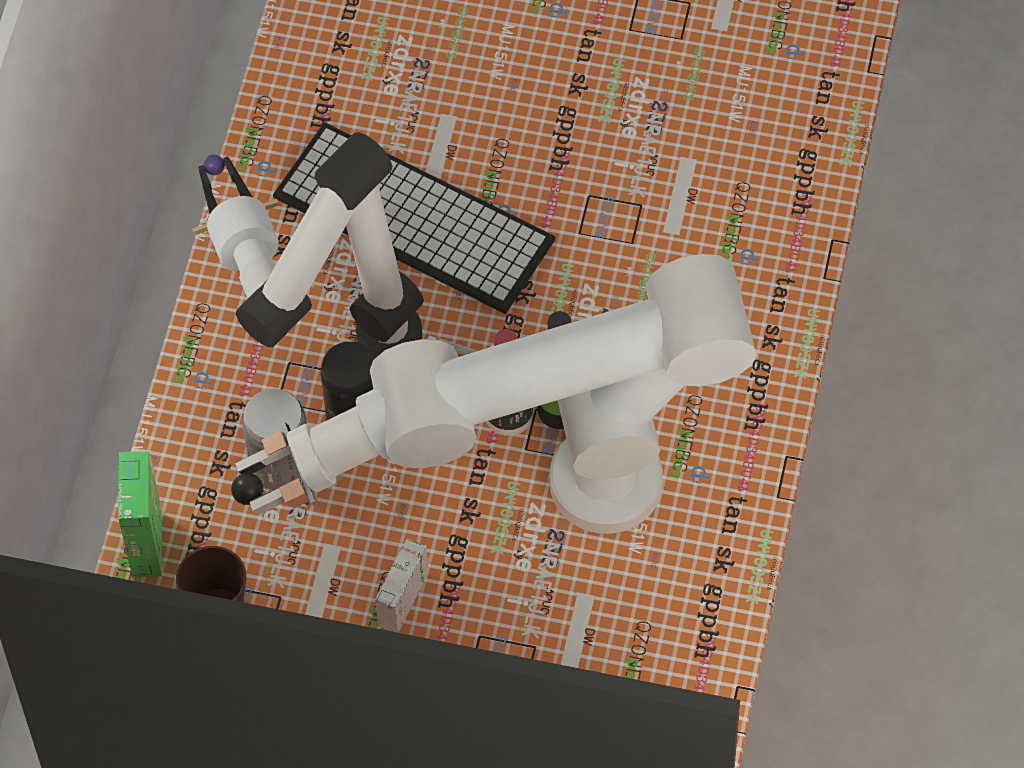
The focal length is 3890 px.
Which is the more distant of the ball @ (246, 488) and the spot at (217, 143)? Answer: the spot at (217, 143)
What's the as-the-crow-flies distance from the ball @ (246, 488) to the keyboard @ (436, 226)? No need to be exact. Write numbers in words. Answer: two feet
From the camera, how far is the spot at (315, 468)? No need to be exact. Write numbers in words. Answer: sixteen feet
More than 30 feet between the camera and the box @ (401, 586)? Answer: no
For this image, determine the depth of the keyboard @ (436, 226). No need to be exact. Write numbers in words. Answer: seventeen feet
Find the distance between the spot at (657, 310) and the camera. No need to be exact. Write numbers in words. Answer: fifteen feet
So how far is the spot at (315, 468) from the spot at (150, 561)? No need to be exact. Write numbers in words. Answer: one foot
Say whether the spot at (150, 561) is located less than 20 feet from the camera that shot this. Answer: yes
